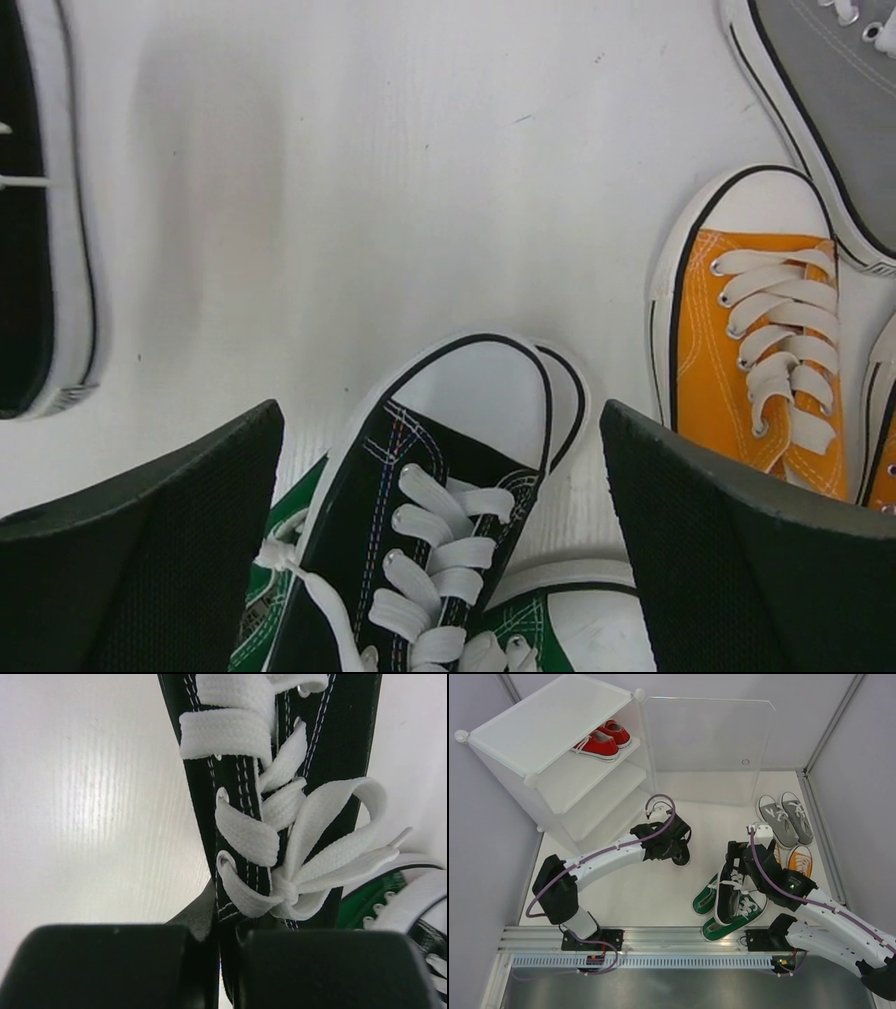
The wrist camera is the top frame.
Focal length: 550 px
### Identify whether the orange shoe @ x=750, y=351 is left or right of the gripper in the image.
right

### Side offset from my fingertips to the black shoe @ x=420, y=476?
0.8 centimetres left

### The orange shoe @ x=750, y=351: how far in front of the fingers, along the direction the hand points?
7.9 centimetres

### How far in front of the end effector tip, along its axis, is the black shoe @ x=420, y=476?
1.5 centimetres

